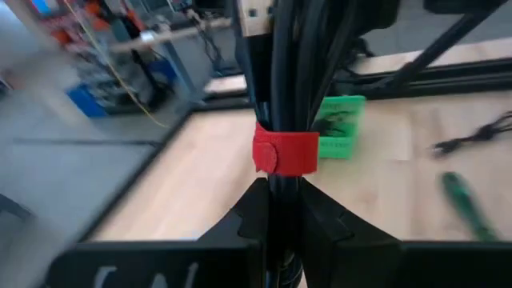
Measured end to end, the red strap is approximately 2.1 cm.
The true width of the red strap is 1.3 cm.
The photo places the red strap at a depth of 8.0 cm.
